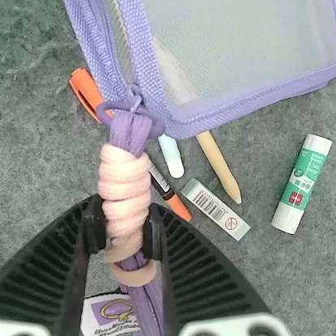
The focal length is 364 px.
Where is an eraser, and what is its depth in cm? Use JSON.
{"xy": [211, 207], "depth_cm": 27.9}
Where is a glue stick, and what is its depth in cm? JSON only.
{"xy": [300, 171], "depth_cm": 29.5}
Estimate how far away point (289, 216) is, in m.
0.295
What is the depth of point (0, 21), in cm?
24.3
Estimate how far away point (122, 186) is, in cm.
12.2
